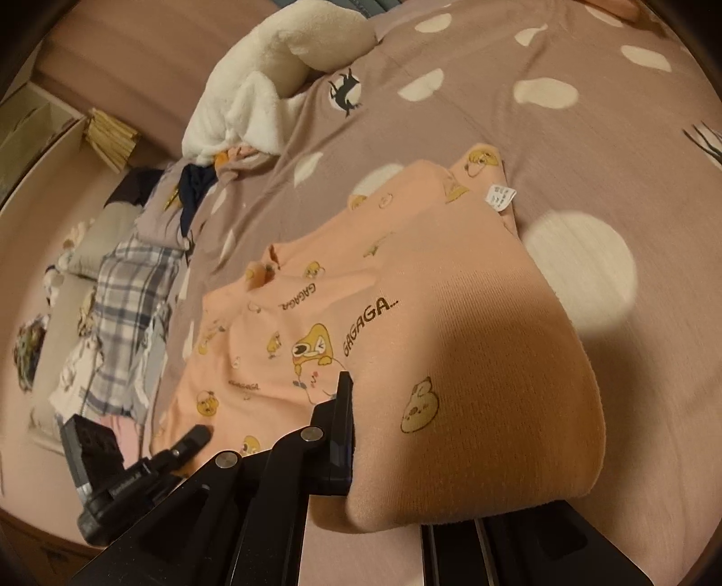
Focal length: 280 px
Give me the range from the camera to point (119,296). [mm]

598 mm

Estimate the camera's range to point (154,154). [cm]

103.9 cm

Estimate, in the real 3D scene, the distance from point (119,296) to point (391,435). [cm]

89.3 cm

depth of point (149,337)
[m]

0.587 m

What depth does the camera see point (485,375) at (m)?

0.069 m

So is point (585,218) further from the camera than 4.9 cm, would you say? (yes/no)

Yes

